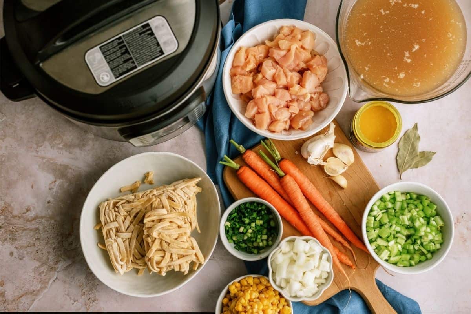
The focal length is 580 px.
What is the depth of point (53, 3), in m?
0.683
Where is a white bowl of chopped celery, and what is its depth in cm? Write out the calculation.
Pixel: (408, 228)
Opposite edges: (379, 190), (437, 264)
Apparent size = sqrt((437 - 379)^2 + (264 - 190)^2) = 94 px
Real size: about 14.7 cm
Depth = focal length * real size / apparent size = 580 * 14.7 / 94 = 90.7 cm
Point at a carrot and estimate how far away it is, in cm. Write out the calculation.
Pixel: (308, 215)
Opposite edges: (284, 175), (346, 276)
Apparent size = sqrt((346 - 284)^2 + (276 - 175)^2) = 119 px
Real size: about 19.0 cm
Depth = focal length * real size / apparent size = 580 * 19.0 / 119 = 92.6 cm
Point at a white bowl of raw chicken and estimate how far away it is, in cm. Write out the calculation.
Pixel: (329, 84)
Opposite edges: (227, 57), (345, 95)
Apparent size = sqrt((345 - 227)^2 + (95 - 57)^2) = 124 px
Real size: about 19.3 cm
Depth = focal length * real size / apparent size = 580 * 19.3 / 124 = 90.3 cm
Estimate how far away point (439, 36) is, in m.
0.805
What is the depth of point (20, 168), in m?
0.926
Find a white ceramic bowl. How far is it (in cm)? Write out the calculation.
Pixel: (162, 176)
Opposite edges: (106, 284), (186, 158)
Apparent size = sqrt((186 - 106)^2 + (284 - 158)^2) = 149 px
Real size: about 23.1 cm
Depth = focal length * real size / apparent size = 580 * 23.1 / 149 = 89.9 cm
